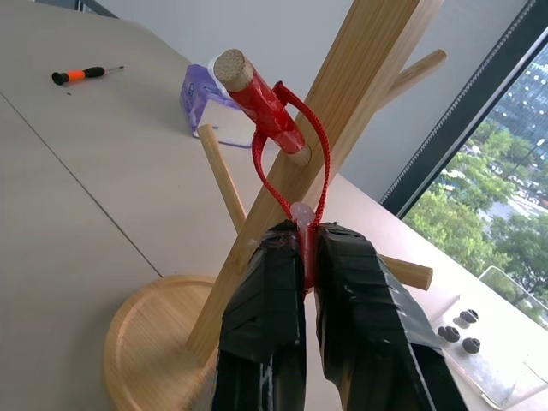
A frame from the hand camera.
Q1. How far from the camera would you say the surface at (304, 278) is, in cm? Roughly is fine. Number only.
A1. 8

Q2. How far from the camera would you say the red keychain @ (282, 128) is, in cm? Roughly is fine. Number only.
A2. 11

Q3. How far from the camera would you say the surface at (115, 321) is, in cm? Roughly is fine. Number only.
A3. 22

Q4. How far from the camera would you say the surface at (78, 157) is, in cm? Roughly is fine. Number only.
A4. 34

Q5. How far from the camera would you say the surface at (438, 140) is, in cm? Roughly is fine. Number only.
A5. 73

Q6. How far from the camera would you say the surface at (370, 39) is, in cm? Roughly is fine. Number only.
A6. 13

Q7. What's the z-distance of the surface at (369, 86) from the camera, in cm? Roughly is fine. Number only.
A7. 14

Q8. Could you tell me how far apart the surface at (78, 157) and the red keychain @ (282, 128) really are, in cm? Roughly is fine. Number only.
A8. 31

